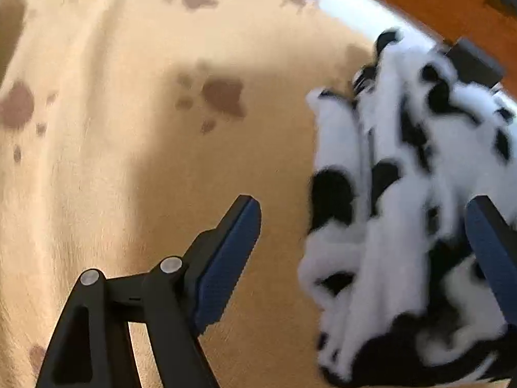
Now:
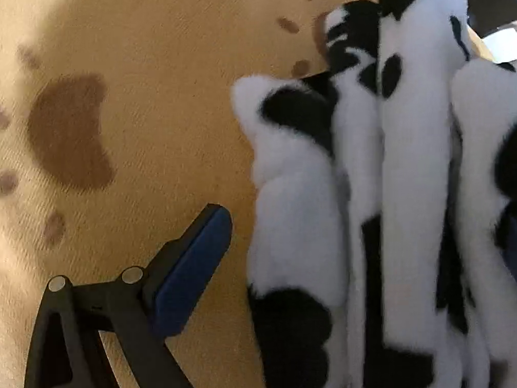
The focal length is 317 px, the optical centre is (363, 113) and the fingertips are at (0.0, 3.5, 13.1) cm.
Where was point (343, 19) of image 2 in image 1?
[361, 74]
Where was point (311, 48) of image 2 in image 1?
[346, 90]
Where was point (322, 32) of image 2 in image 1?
[351, 83]
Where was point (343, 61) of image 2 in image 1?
[363, 85]
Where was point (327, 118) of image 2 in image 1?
[353, 107]
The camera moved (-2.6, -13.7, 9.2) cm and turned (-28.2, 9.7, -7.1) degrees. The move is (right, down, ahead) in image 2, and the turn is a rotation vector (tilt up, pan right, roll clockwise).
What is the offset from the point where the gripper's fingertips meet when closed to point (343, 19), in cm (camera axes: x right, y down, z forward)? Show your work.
In image 1: (361, 74)
Lens distortion: small
With the camera's turn undone = (361, 74) rotated by (28.2, -9.7, 7.1) degrees = (317, -117)
Disparity in y = -117 - 19 = -136 px
Pixels from centre = -117 - 113 = -230 px
Depth = (focal length * move down - pixels from centre * move ahead) / disparity = (317 * (-13.7) - (-230) * 9.2) / (-136) = (-4342.9 - (-2116)) / (-136) = -2226.9 / (-136) = 16.4 cm
Right of the camera: about -1.0 cm
Down from the camera: about -5.0 cm
From the fingertips = (right, down, depth) - fingertips = (-1.0, -5.0, 16.4) - (0.0, 3.5, 13.1) = (-1.0, -8.5, 3.3) cm
Is that point where the fingertips would close? no
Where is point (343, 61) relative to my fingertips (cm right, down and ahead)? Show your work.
In image 1: (363, 85)
Lens distortion: small
With the camera's turn undone = (363, 85) rotated by (28.2, -9.7, 7.1) degrees = (318, -100)
Disparity in y = -100 - 61 = -161 px
Pixels from centre = -100 - 113 = -213 px
Depth = (focal length * move down - pixels from centre * move ahead) / disparity = (317 * (-13.7) - (-213) * 9.2) / (-161) = (-4342.9 - (-1959.6)) / (-161) = -2383.3 / (-161) = 14.8 cm
Right of the camera = (x - centre x) * depth / focal length = (343 - 363) * 14.8 / 317 = -0.9 cm
Down from the camera = (y - centre y) * depth / focal length = (61 - 113) * 14.8 / 317 = -2.4 cm
From the fingertips = (right, down, depth) - fingertips = (-0.9, -2.4, 14.8) - (0.0, 3.5, 13.1) = (-0.9, -5.9, 1.7) cm
Is that point where the fingertips would close? no
